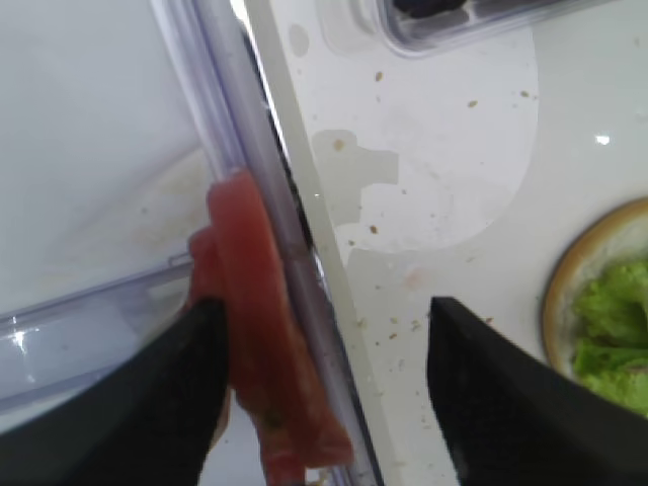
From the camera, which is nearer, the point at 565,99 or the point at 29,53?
the point at 29,53

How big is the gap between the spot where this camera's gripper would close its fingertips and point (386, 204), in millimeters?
65

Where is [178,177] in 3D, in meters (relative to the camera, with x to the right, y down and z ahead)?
(-0.048, -0.014, 0.162)

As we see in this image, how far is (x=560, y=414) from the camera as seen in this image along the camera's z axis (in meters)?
0.069

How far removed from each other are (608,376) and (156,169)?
0.178 m

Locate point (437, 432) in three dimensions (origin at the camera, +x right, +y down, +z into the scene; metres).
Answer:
(0.047, 0.088, 0.207)

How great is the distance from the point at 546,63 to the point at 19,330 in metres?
0.198

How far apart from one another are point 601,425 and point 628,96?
145mm

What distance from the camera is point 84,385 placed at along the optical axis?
180mm

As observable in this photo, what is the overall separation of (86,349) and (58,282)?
27 millimetres

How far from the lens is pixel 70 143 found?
0.155 meters

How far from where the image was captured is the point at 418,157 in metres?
0.169

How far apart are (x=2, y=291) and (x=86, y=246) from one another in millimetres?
32

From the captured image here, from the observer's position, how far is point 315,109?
0.159m

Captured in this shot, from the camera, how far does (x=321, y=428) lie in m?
0.122

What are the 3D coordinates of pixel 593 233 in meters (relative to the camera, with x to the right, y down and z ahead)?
(0.097, 0.005, 0.181)

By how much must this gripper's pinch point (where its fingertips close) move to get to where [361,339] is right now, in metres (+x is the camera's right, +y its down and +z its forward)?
(0.013, 0.018, 0.067)

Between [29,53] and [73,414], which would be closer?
[73,414]

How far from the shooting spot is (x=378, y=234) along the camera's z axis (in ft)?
0.577

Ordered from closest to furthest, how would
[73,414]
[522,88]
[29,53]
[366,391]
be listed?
1. [73,414]
2. [29,53]
3. [522,88]
4. [366,391]

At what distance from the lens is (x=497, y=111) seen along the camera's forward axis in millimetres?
168

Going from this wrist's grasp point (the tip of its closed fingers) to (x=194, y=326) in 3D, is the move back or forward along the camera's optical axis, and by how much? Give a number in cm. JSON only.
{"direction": "back", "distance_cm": 2.1}

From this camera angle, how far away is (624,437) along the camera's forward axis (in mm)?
61

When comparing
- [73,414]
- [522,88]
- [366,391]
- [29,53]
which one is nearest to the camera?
[73,414]

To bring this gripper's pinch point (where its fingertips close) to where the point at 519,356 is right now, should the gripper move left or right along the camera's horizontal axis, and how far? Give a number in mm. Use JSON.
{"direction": "right", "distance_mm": 33}

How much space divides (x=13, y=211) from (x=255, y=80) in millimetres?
87

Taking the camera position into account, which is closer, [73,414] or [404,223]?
[73,414]
